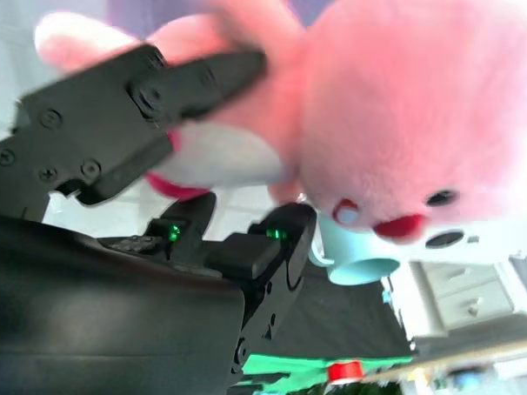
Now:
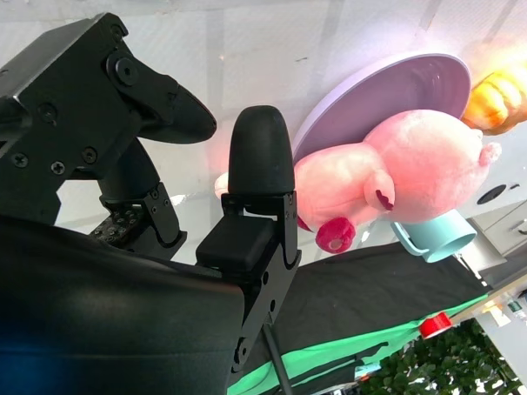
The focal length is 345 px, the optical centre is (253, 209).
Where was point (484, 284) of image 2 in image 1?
[413, 347]
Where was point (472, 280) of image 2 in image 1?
[401, 339]
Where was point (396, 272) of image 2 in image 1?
[324, 302]
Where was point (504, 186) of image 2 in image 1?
[462, 234]
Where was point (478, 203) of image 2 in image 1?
[428, 244]
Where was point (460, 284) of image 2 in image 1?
[387, 339]
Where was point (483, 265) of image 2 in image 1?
[423, 332]
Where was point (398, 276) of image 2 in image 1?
[325, 306]
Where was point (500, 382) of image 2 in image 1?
out of view
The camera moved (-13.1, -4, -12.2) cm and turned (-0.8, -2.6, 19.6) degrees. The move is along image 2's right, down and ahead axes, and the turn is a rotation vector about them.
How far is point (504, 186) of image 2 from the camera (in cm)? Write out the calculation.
Same point in image 1: (462, 234)
Lens distortion: small
With the camera's turn undone = (462, 234) rotated by (0.8, 2.6, -19.6) degrees = (479, 154)
Disparity in y = 154 - 186 = -32 px
Pixels from centre = 154 - 209 = -55 px
Depth = (focal length × move down - pixels from centre × move ahead) / disparity = (345 × (-4) - (-55) × (-12.2)) / (-32) = (-1380 - 671) / (-32) = -2051 / (-32) = 64.1 cm
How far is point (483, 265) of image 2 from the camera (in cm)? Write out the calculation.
Same point in image 1: (423, 332)
Lens distortion: small
With the camera's turn undone = (423, 332) rotated by (0.8, 2.6, -19.6) degrees = (474, 262)
Disparity in x = 474 - 483 = -9 px, too small to triangulate
Estimated depth ≈ 185.7 cm
